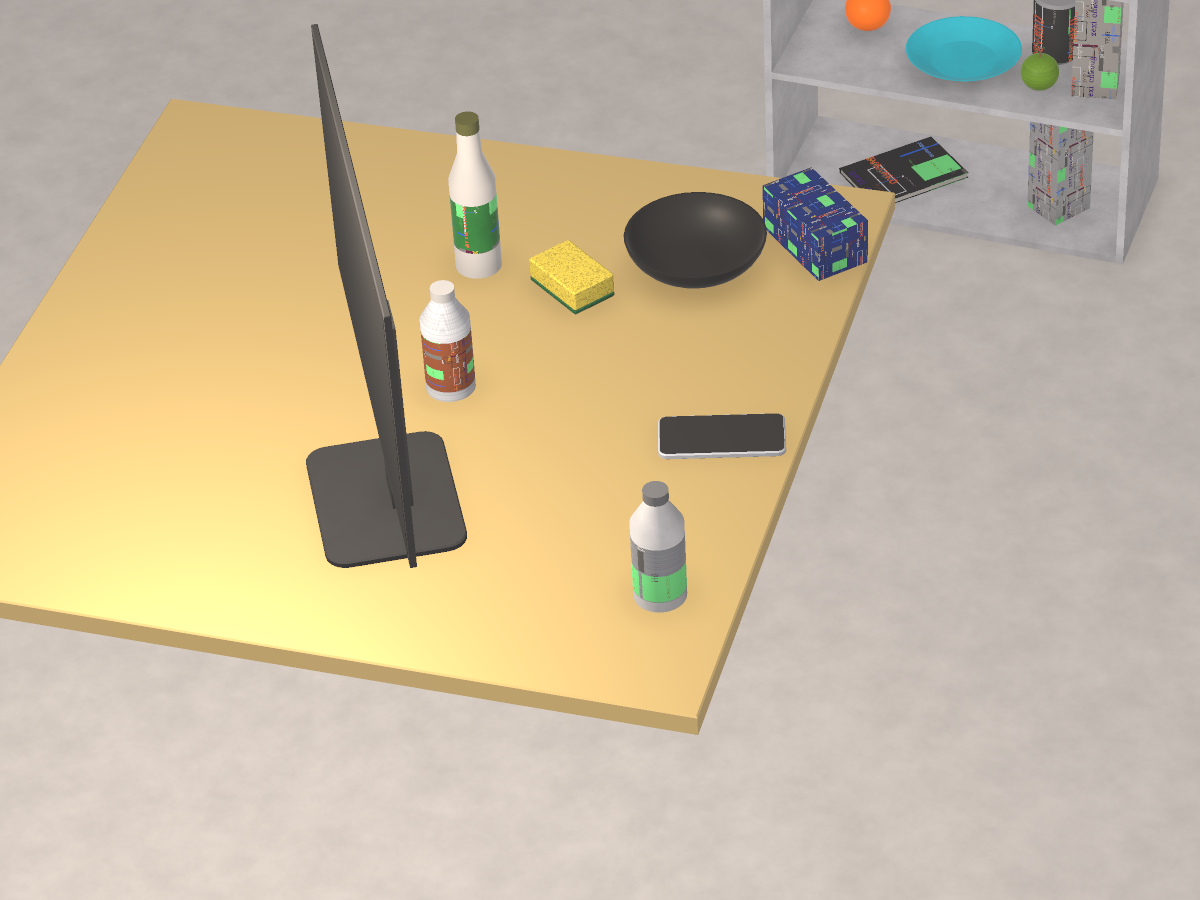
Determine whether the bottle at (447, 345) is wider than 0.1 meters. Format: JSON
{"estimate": false}
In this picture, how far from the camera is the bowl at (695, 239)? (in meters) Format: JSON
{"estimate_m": 4.83}
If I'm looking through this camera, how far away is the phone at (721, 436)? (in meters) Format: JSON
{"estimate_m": 4.51}
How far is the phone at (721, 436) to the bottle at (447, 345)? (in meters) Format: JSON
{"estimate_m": 0.35}
